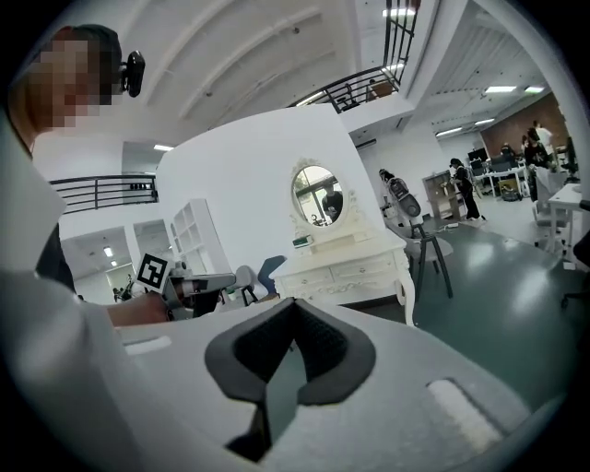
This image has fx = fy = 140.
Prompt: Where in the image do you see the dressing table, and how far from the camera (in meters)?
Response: (343,262), 0.81 meters

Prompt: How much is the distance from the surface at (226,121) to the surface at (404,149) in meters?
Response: 5.96 meters

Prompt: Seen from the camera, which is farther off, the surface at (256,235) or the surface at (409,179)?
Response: The surface at (409,179)

